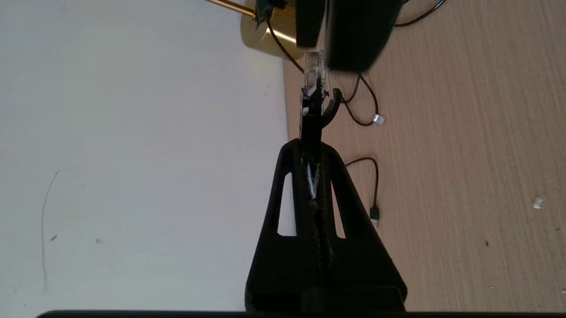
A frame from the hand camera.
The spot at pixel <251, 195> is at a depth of 51.8 centimetres.
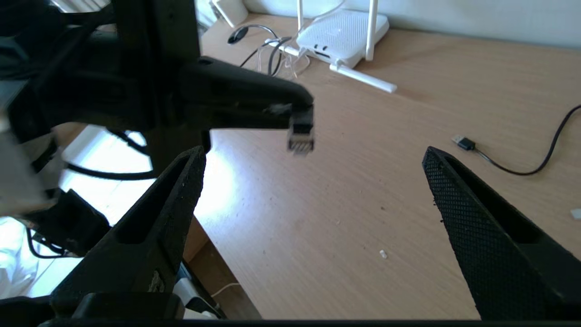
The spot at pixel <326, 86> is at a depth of 60.0 centimetres.
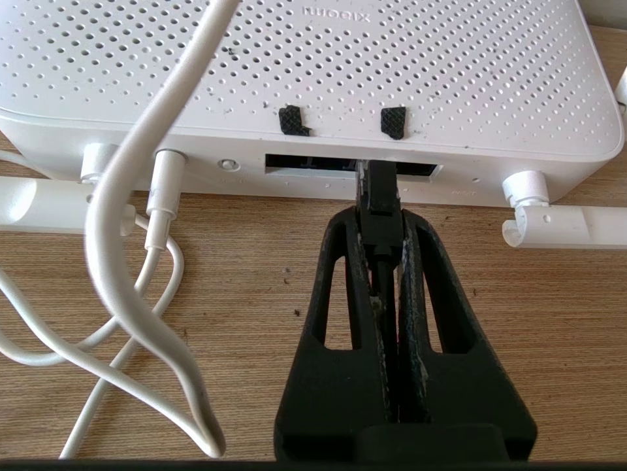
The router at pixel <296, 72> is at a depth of 12.6 centimetres.
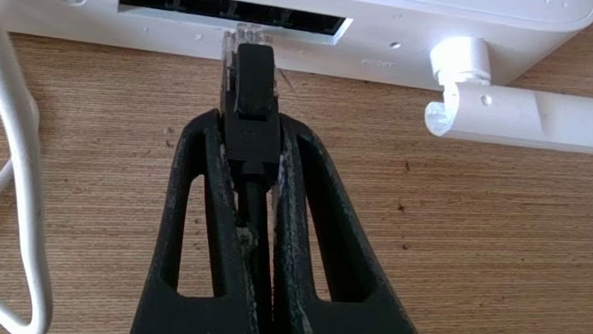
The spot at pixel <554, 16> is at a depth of 14.0 centimetres.
